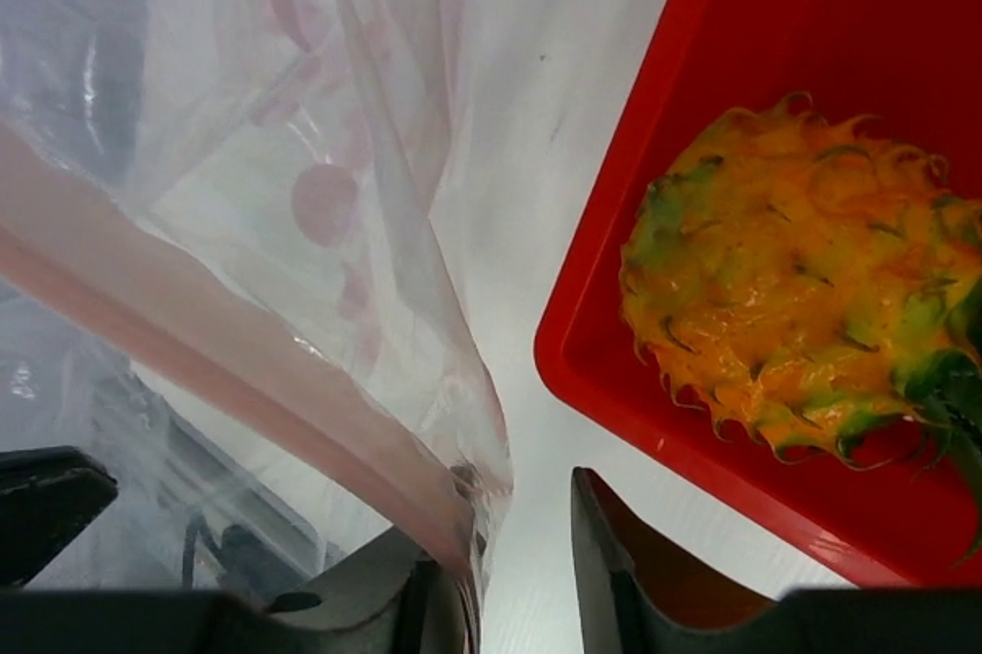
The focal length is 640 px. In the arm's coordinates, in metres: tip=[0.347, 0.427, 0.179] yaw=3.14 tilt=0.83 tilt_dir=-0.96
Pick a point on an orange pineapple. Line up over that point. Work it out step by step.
Orange pineapple: pixel (800, 309)
Going straight down, the gripper lands at: (660, 401)
Offset right in the image ≈ 0.048 m
Offset up in the image ≈ 0.036 m
Image right, in the arm's axes = (cos(yaw), sin(yaw)) = (cos(3.14), sin(3.14)) = (-1.000, 0.002)
Image up, in the arm's axes = (-sin(yaw), cos(yaw)) = (-0.002, -1.000)
Move = offset right · image right + offset up · image up = 0.048 · (-1.000, 0.002) + 0.036 · (-0.002, -1.000) = (-0.048, -0.036) m
New position = tip + move = (0.347, 0.427) + (-0.048, -0.036) = (0.299, 0.391) m
Distance to move = √((-0.048)² + (-0.036)²) = 0.060 m
Already lined up (within 0.02 m)? 0.060 ≥ 0.02, so no
